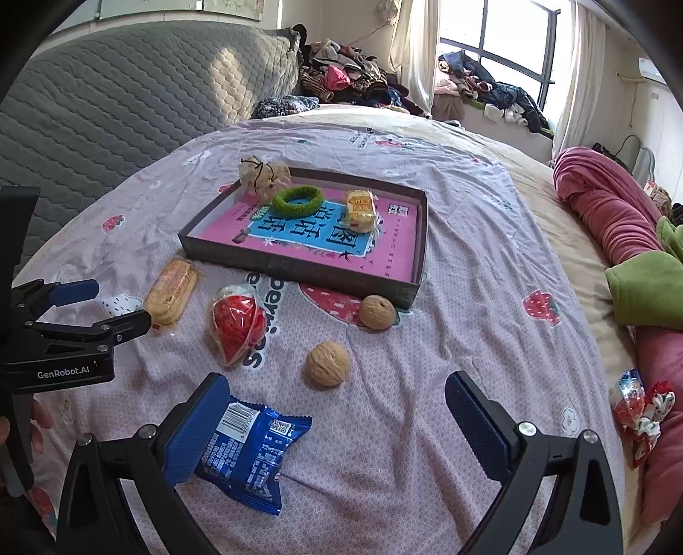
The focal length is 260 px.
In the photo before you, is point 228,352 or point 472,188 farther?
point 472,188

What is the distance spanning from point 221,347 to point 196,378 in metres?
0.038

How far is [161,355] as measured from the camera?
0.654 feet

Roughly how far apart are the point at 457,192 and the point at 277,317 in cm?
42.4

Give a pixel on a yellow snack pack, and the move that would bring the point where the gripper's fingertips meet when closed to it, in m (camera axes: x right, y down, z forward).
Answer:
(360, 210), offset (0.028, -0.155, 0.208)

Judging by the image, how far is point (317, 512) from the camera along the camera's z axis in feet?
0.423

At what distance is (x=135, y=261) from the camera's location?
28.0 cm

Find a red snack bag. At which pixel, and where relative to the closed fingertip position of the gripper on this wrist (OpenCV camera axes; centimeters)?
[237, 326], offset (-7.8, -1.5, 5.7)

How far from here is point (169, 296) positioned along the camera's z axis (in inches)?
8.68

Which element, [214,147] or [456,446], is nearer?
[456,446]

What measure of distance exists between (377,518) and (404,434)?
0.219 ft

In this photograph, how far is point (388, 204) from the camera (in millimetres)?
399

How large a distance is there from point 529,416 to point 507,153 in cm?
130.2

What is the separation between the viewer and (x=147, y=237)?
31.8cm

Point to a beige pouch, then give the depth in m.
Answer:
(264, 176), 0.365 m

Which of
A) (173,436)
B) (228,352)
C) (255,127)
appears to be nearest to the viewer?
(173,436)

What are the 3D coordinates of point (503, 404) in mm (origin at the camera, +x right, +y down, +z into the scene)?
(144, 92, 184)

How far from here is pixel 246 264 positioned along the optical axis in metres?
0.288

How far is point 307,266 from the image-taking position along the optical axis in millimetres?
265

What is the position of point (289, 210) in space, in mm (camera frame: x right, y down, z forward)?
(-69, -123, 348)

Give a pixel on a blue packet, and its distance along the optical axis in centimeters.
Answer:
(245,452), 13.6 centimeters

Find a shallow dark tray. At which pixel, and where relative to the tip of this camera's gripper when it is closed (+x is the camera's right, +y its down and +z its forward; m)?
[299,269], offset (-0.043, -0.067, 0.142)

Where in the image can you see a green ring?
[298,200]
